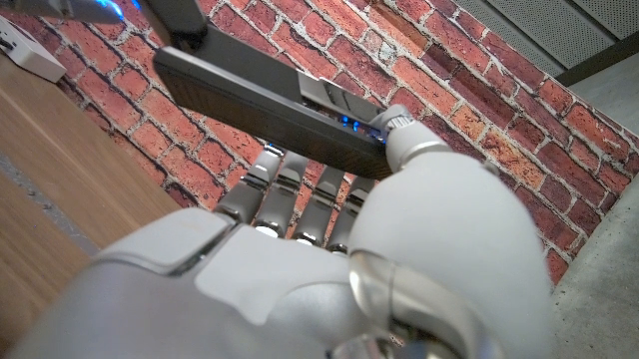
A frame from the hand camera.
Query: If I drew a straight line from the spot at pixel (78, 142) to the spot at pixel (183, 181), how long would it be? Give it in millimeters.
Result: Going straight from the spot at pixel (78, 142) to the spot at pixel (183, 181) covers 191 millimeters.
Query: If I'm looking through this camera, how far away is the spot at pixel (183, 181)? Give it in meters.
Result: The range from the camera to the spot at pixel (183, 181) is 0.55 meters.
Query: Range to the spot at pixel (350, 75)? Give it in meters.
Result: The range from the camera to the spot at pixel (350, 75) is 0.58 meters.
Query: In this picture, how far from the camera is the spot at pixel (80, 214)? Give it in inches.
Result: The camera sees the spot at pixel (80, 214) at a depth of 12 inches.
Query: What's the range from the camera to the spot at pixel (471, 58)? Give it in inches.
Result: The range from the camera to the spot at pixel (471, 58) is 23 inches.
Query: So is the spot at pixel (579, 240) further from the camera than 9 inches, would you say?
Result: yes
